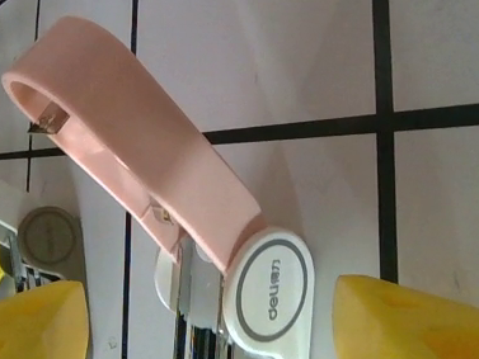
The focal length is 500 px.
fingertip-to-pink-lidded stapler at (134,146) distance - 0.033 m.
